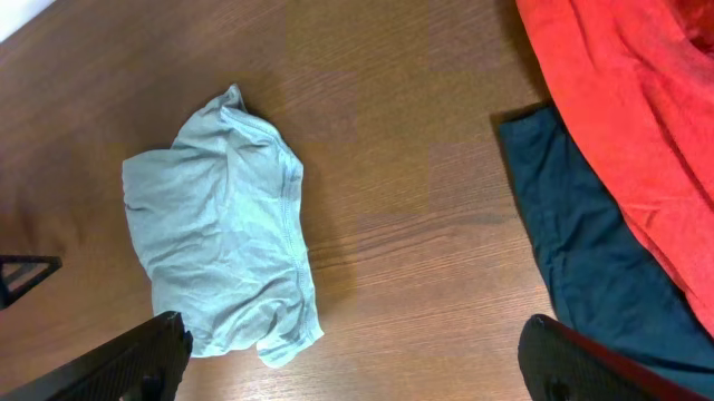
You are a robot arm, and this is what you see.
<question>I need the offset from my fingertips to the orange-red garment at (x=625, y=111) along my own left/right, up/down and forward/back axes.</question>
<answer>20.2 cm right, 2.0 cm up, 20.1 cm forward</answer>
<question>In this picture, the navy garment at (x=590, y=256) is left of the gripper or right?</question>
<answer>right</answer>
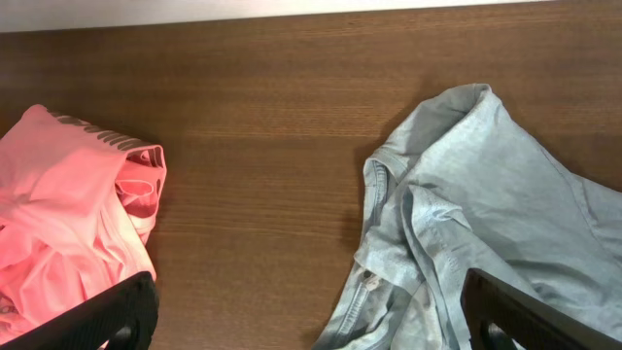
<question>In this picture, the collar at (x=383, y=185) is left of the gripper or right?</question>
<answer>right</answer>
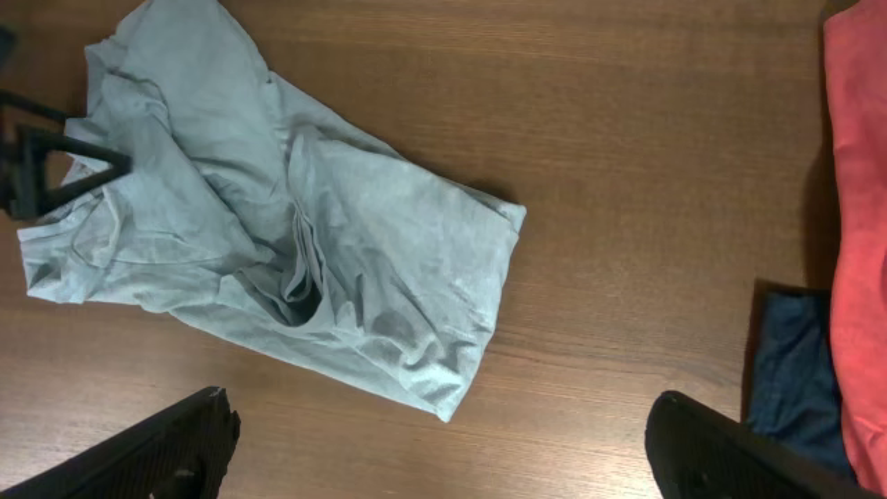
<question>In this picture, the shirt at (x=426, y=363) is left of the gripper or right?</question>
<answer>left</answer>
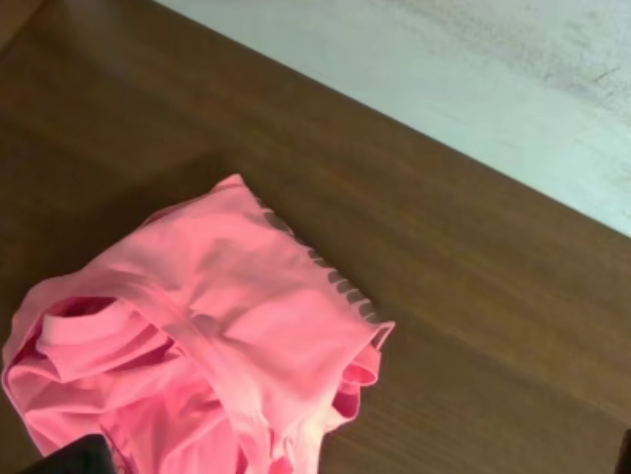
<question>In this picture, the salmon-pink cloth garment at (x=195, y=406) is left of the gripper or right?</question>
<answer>left</answer>
